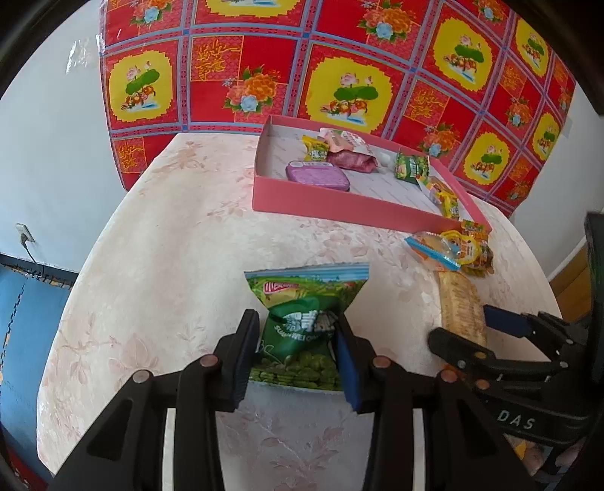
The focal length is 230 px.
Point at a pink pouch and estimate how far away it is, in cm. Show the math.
Position in the image: (321, 174)
Edge pixels: (285, 167), (348, 179)
Apparent size = √((348 − 285)² + (179 − 167)²) = 64 px
Real size ≈ 6.1 cm
Depth = focal length × real size / apparent size = 230 × 6.1 / 64 = 21.9 cm
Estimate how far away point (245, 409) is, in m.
0.096
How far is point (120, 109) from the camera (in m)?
0.220
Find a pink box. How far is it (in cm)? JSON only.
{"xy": [378, 200], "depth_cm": 17.3}
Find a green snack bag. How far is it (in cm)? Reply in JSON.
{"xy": [305, 300], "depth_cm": 9.9}
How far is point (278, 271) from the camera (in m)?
0.105
